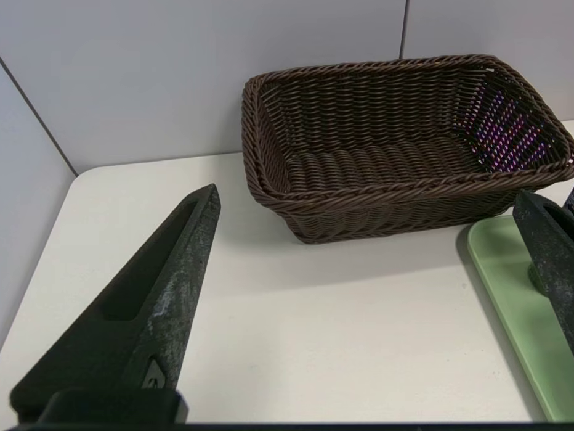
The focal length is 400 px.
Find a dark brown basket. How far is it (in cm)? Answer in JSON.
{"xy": [397, 146], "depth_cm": 49.4}
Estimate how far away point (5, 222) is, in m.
0.363
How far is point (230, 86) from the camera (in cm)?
44.1
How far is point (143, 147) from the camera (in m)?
0.481
